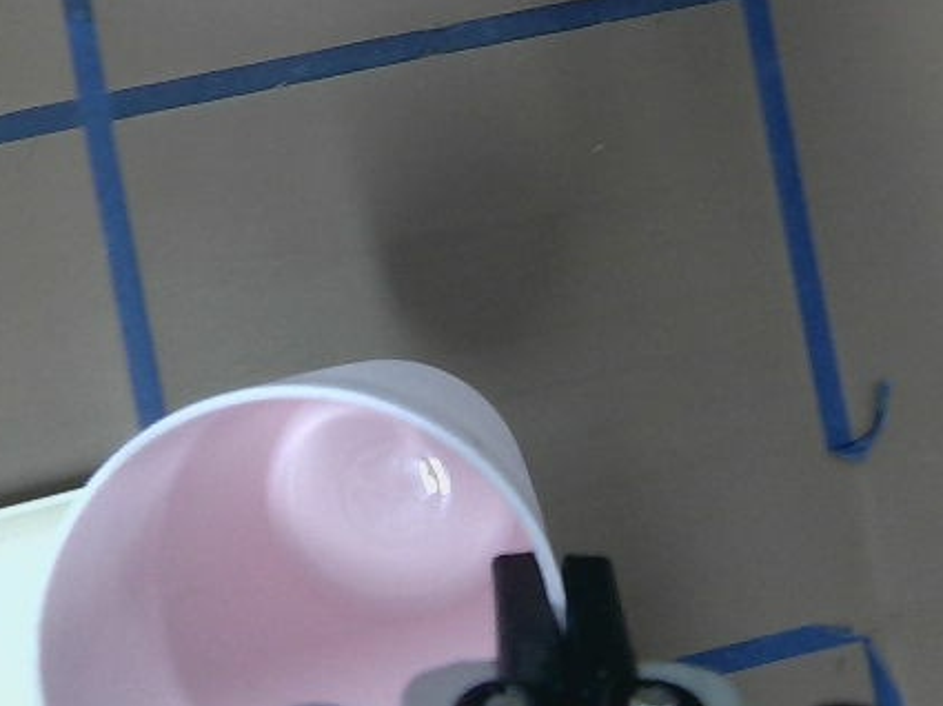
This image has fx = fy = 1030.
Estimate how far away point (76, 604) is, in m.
0.163
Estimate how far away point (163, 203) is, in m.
0.365
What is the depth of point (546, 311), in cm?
37.2
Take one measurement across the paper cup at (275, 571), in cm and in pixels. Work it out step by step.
Real size ≈ 7.8 cm
Endpoints: (41, 630), (539, 506)
Size in pixels = √((539 − 41)² + (630 − 506)²) = 513 px
